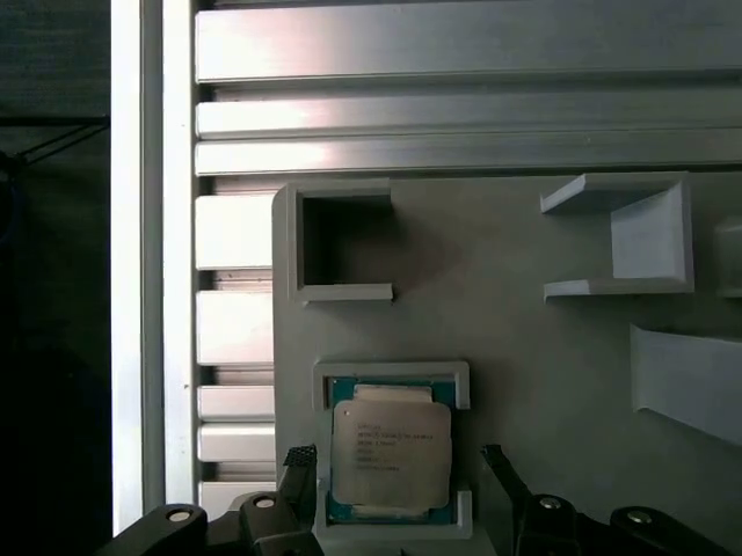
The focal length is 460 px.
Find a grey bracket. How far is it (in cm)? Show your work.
Position in the image: (647, 203)
Edge pixels: (614, 174), (619, 293)
Size in the image = √((619 - 614)² + (293 - 174)²) = 119 px
Actual size ≈ 3.8 cm
Distance from the camera = focal length × actual size / size in the image = 460 × 3.8 / 119 = 14.7 cm
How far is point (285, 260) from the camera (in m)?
0.186
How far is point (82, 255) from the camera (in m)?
1.059
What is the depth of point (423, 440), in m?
0.165
